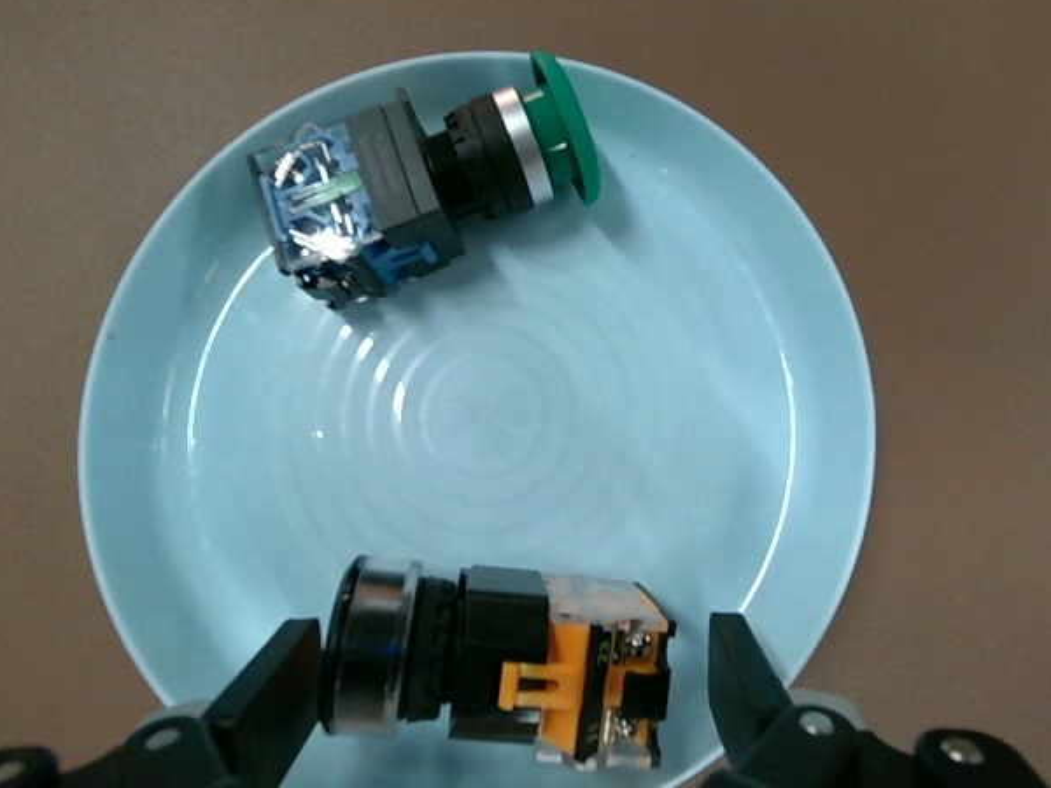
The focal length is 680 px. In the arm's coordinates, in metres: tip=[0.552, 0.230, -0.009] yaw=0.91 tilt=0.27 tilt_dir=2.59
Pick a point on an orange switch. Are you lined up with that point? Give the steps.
Orange switch: at (510, 671)
Going straight down, the gripper lands at: (518, 631)
Error right in the image ≈ 0.002 m
Error up in the image ≈ 0.000 m
Image right, in the arm's axes = (cos(yaw), sin(yaw)) = (cos(0.91), sin(0.91)) = (0.614, 0.790)
Image up, in the arm's axes = (-sin(yaw), cos(yaw)) = (-0.790, 0.614)
Move = error right × image right + error up × image up = 0.002 × (0.614, 0.790) + 0.000 × (-0.790, 0.614) = (0.001, 0.002) m
Goal = tip + move = (0.552, 0.230) + (0.001, 0.002) = (0.553, 0.232) m
Distance to move = √(0.001² + 0.002²) = 0.002 m
Lined up (within 0.02 m)? 0.002 < 0.02, so yes
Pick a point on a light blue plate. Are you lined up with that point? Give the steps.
Light blue plate: at (521, 421)
Going straight down, the gripper lands at: (518, 631)
Error right in the image ≈ 0.001 m
Error up in the image ≈ 0.051 m
Image right, in the arm's axes = (cos(yaw), sin(yaw)) = (cos(0.91), sin(0.91)) = (0.614, 0.790)
Image up, in the arm's axes = (-sin(yaw), cos(yaw)) = (-0.790, 0.614)
Move = error right × image right + error up × image up = 0.001 × (0.614, 0.790) + 0.051 × (-0.790, 0.614) = (-0.040, 0.032) m
Goal = tip + move = (0.552, 0.230) + (-0.040, 0.032) = (0.512, 0.262) m
Distance to move = √((-0.040)² + 0.032²) = 0.051 m
Lined up (within 0.02 m)? 0.051 ≥ 0.02, so no
